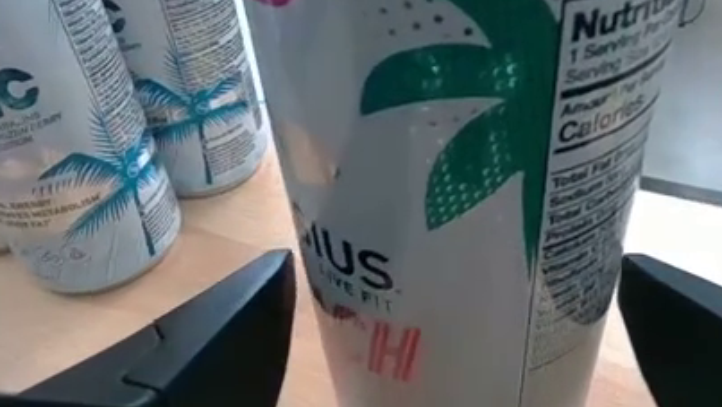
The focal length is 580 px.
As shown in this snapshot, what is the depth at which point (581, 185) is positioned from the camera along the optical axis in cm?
7.6

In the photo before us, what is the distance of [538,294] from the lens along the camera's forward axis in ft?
0.286

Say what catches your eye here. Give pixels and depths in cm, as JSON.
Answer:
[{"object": "can", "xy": [450, 121], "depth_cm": 6.9}]

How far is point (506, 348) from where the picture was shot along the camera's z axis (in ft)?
0.304

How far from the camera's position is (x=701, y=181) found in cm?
167.3

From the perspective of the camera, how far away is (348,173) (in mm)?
79

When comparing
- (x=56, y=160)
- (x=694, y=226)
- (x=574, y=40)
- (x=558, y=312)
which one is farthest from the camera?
(x=694, y=226)

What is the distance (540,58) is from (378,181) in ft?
0.086

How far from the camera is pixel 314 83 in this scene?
0.240 feet

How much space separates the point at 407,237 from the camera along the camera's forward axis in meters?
0.081

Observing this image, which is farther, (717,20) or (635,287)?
(717,20)

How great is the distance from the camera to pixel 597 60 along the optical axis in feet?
0.214

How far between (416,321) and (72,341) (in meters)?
0.158

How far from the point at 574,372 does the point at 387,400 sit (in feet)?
0.113

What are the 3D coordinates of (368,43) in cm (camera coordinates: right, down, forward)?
(0.1, -1.8, 6.6)

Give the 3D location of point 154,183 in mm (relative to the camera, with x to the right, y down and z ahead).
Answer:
(-73, -7, 216)

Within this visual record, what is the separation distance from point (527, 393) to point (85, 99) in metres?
0.151

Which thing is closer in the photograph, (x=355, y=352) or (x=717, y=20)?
(x=355, y=352)
